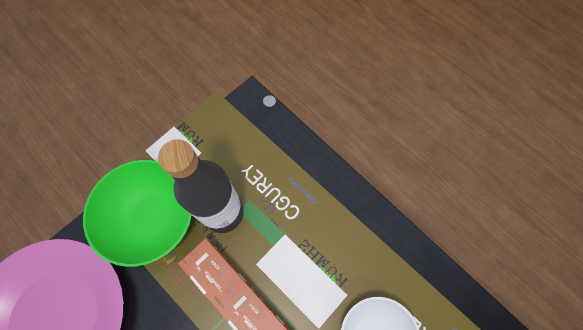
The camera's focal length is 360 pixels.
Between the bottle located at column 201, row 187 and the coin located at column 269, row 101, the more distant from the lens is the coin.
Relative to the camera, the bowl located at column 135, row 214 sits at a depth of 52.0 cm.
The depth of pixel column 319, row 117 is 128.4 cm.
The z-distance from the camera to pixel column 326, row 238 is 51.4 cm.
